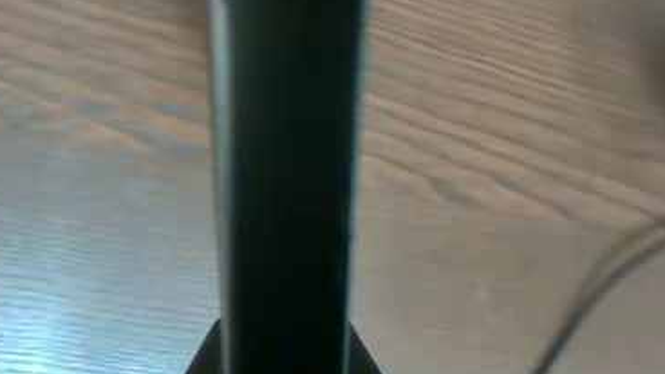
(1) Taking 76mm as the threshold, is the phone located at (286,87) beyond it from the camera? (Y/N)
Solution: N.
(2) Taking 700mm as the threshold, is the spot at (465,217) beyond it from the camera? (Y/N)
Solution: N.
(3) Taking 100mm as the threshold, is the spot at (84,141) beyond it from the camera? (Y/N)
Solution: Y.
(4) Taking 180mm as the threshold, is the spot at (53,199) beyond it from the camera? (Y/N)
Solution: Y.
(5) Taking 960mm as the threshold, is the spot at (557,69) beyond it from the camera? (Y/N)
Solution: N.
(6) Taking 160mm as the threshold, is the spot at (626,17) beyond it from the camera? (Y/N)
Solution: Y.
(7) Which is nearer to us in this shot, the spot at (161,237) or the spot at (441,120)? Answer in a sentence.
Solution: The spot at (161,237) is nearer.
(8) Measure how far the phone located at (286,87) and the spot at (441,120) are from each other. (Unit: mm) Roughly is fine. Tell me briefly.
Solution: Just about 322mm.
